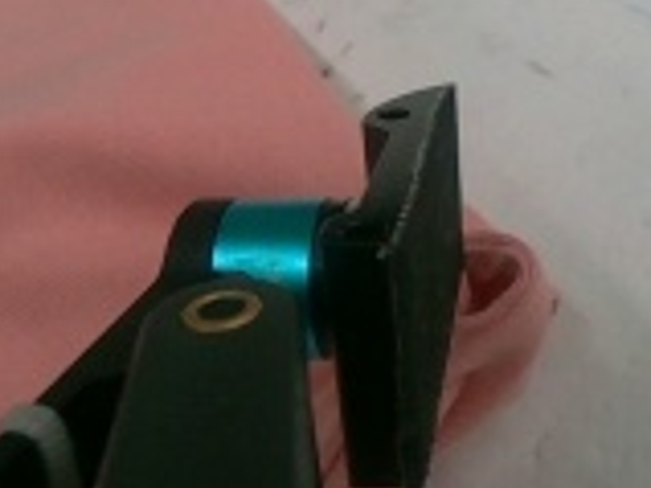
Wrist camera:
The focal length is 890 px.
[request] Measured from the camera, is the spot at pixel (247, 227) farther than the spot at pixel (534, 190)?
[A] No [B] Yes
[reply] A
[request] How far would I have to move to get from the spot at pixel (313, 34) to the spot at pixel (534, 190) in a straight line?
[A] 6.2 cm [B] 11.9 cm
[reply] A
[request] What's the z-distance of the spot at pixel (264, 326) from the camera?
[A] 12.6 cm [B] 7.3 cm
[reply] B
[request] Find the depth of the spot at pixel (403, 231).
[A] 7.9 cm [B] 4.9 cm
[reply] A
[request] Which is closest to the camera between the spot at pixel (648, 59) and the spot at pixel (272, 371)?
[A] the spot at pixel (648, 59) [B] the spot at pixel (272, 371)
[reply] B
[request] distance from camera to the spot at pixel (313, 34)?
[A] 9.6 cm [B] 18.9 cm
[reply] B
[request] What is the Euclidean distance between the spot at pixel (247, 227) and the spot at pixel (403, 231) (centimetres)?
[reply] 1.6 cm
